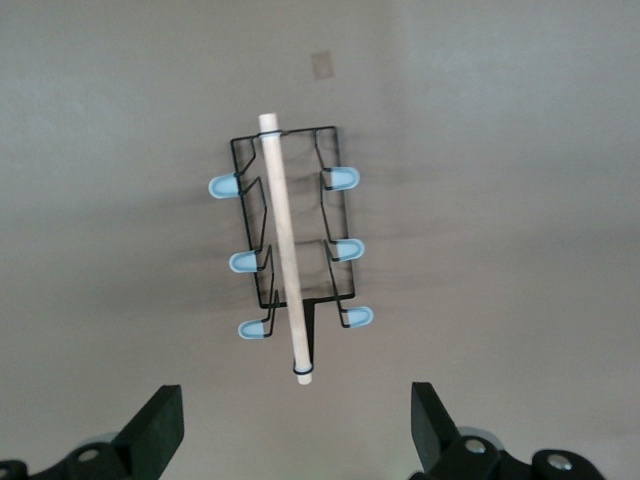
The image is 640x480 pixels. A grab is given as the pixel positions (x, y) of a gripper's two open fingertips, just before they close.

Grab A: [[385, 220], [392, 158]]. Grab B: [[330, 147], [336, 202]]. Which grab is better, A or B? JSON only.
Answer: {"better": "B", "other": "misses"}

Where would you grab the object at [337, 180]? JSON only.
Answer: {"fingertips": [[337, 153], [341, 196]]}

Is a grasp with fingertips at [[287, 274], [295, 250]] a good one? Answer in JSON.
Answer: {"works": false, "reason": "too_narrow"}

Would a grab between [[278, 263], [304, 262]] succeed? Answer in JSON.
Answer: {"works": true}

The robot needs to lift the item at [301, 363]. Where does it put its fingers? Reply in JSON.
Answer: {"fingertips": [[272, 258], [309, 253]]}

